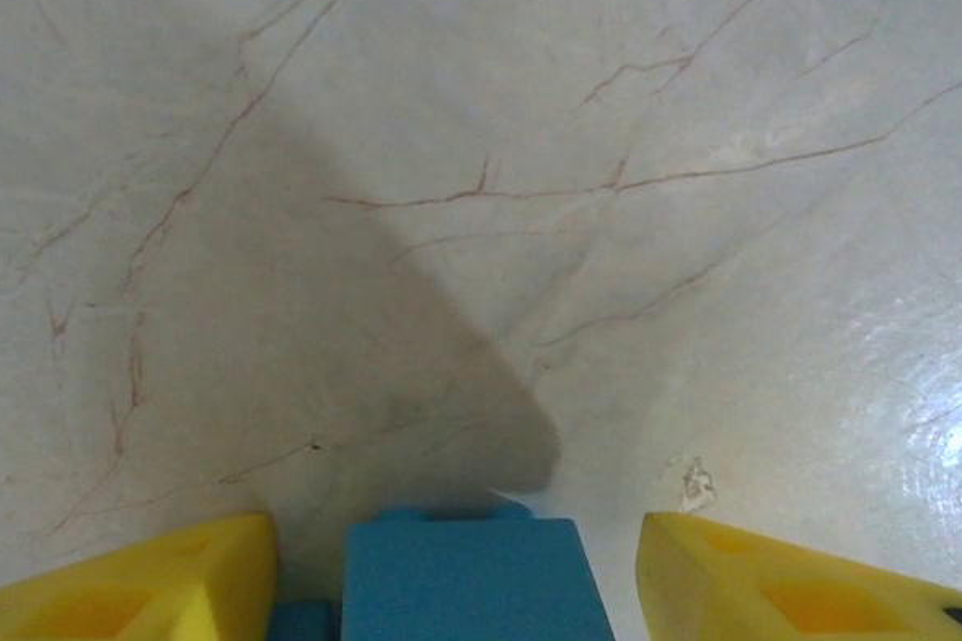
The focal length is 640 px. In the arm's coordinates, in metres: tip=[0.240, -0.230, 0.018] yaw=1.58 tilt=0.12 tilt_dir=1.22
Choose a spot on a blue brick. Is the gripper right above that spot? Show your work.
Blue brick: pixel (476, 602)
Where the gripper would land: (455, 546)
Gap right in the image: about 0.000 m
Gap up in the image: about 0.009 m, after correcting for the viewing angle (in raw pixels, the point is below the landing spot)
Image right, in the arm's axes = (cos(yaw), sin(yaw)) = (cos(1.58), sin(1.58)) = (-0.009, 1.000)
Image up, in the arm's axes = (-sin(yaw), cos(yaw)) = (-1.000, -0.009)
Move = gap right * image right + gap up * image up = 0.000 * (-0.009, 1.000) + 0.009 * (-1.000, -0.009) = (-0.009, 0.000) m
Goal = tip + move = (0.240, -0.230) + (-0.009, 0.000) = (0.231, -0.230) m
Length of the move = sqrt((-0.009)^2 + 0.000^2) = 0.009 m
Lined up (within 0.02 m)? 0.009 < 0.02, so yes
